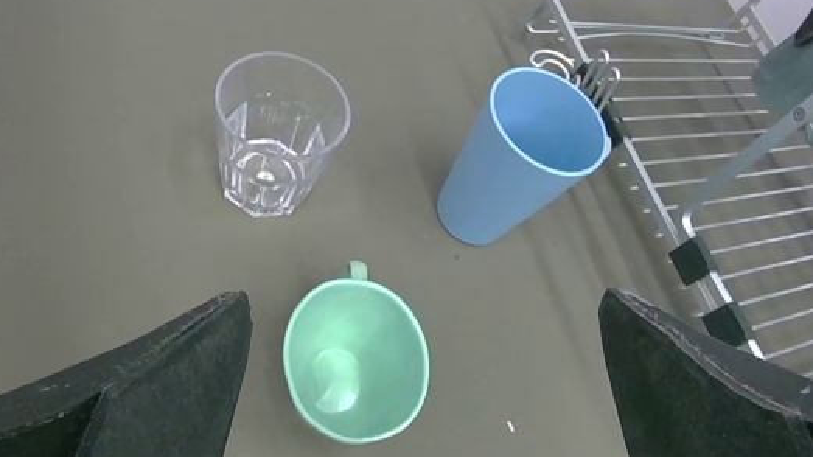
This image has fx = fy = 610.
Operator: Looking from the camera, on which side of the blue tumbler would you fail to find the teal-green mug, right or left?
Robot: right
Operator: If this image were rotated 180 degrees, which side of the teal-green mug would the gripper be on, right or left?
Robot: left
Operator: A horizontal line sweeps up the photo from the bottom edge. Which of the blue tumbler or the teal-green mug does it touch first?
Robot: the teal-green mug
Operator: A scan reads the image's pixels row by row starting from the bottom. Which does it reach first, the teal-green mug or the blue tumbler?
Robot: the teal-green mug
